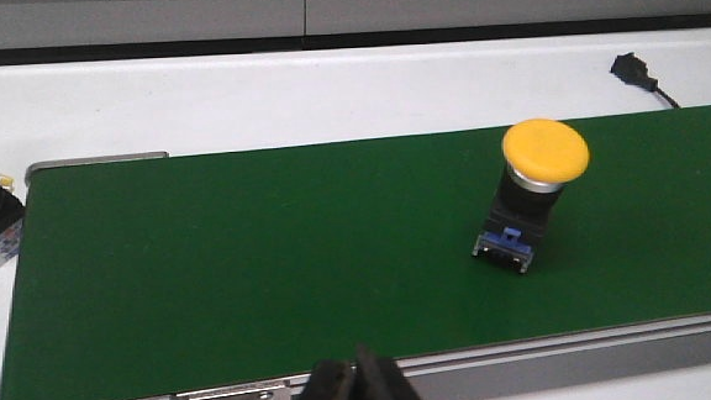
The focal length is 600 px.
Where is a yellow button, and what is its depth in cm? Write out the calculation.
Position in the image: (546, 151)
Opposite edges: (503, 150), (588, 150)
Span in the image = 588 - 503 = 85 px
Actual span ~ 3.8 cm
Depth = focal length * actual span / span in the image = 600 * 3.8 / 85 = 26.8 cm
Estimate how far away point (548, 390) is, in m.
0.366
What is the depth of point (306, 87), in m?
0.508
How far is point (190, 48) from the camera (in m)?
0.524
